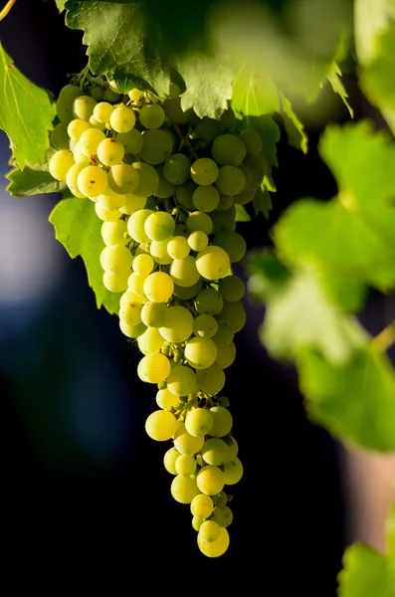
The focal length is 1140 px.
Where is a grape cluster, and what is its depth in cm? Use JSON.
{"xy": [172, 268], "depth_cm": 49.4}
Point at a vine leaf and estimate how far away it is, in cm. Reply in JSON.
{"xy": [84, 243], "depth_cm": 58.3}
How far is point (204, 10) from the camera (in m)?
0.39
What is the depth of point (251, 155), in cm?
51.8
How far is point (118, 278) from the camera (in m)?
0.52
